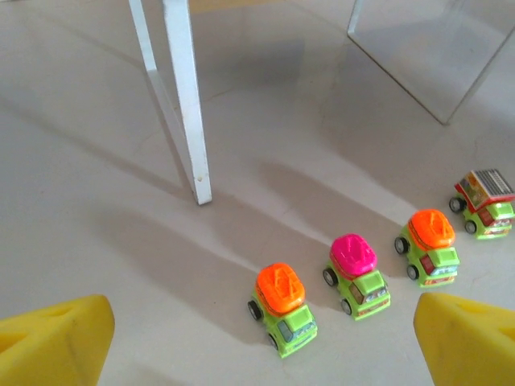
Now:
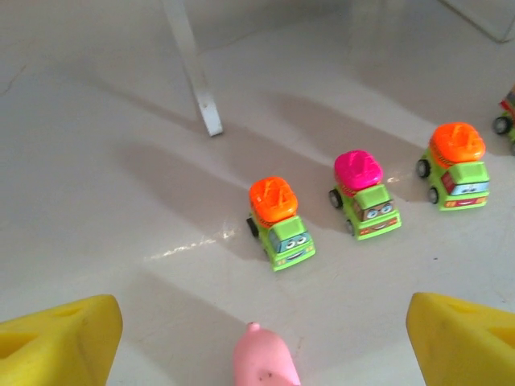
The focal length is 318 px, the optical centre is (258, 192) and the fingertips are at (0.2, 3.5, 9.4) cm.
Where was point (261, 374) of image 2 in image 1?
out of view
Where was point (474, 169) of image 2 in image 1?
[449, 254]
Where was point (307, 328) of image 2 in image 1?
out of view
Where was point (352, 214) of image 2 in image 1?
[349, 295]
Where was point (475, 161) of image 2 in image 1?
[448, 246]
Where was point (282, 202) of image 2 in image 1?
[293, 292]
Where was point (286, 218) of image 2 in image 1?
[296, 308]
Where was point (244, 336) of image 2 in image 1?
out of view
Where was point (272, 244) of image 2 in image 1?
[282, 334]
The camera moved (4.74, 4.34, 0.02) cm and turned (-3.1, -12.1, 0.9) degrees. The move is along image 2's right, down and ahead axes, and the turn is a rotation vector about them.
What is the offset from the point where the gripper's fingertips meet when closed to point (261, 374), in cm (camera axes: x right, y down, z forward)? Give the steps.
Same point in image 1: out of view, so can't triangulate
Depth by eye: about 14.6 cm
Right of the camera: about 0.2 cm
Down from the camera: about 8.5 cm
From the fingertips = (right, down, depth) - fingertips = (0.2, 8.5, 14.6) - (0.2, 3.5, 9.4) = (0.0, 5.0, 5.2) cm
Between the fingers? no
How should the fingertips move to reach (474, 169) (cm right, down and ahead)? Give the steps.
Same point in image 1: (449, 254)
Lens distortion: small
Without the rotation = (449, 254) rotated by (3.1, 12.1, -0.9) degrees = (554, 241)
Parallax in x = 554 - 474 = 80 px
Pixels from centre = 554 - 258 = 296 px
Depth = (focal length * move right - pixels from centre * move ahead) / parallax = (318 * 4.74 - 296 * 0.02) / 80 = (1507.32 - 5.92) / 80 = 1501.4 / 80 = 18.8 cm
Right of the camera: about 13.0 cm
Down from the camera: about -1.4 cm
From the fingertips = (right, down, depth) - fingertips = (13.0, -1.4, 18.8) - (0.2, 3.5, 9.4) = (12.8, -4.9, 9.4) cm
Between the fingers? no
